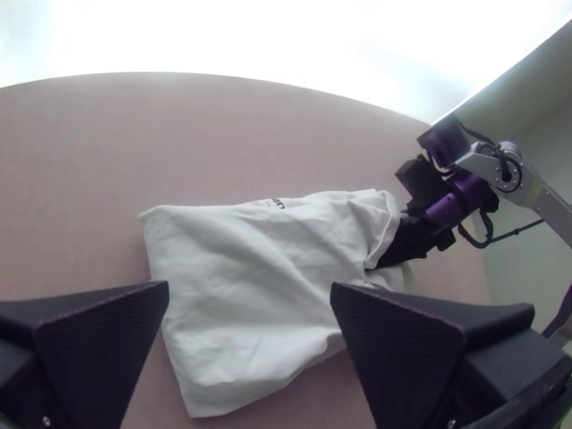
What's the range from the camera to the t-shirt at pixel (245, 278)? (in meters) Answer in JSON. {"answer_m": 0.210}
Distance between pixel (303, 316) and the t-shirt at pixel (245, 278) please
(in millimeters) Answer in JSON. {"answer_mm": 60}
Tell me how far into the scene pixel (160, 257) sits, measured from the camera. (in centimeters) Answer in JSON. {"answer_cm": 19.6}
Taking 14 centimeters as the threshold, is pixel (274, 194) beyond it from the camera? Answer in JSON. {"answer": true}
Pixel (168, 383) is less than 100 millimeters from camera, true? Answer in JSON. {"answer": false}
